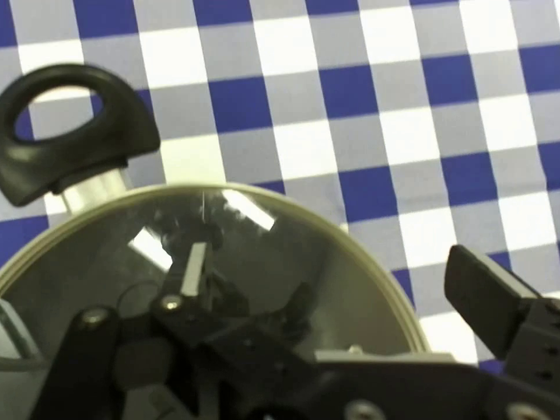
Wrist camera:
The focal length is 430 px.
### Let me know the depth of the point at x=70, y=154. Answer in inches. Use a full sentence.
Relative to the camera, the point at x=70, y=154 sits at a depth of 8.1 inches.

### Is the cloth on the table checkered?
Yes, it is checkered.

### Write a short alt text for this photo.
A robot gripper reaches over a pot with a glass lid on a checkered tablecloth.

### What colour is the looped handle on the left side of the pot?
Black.

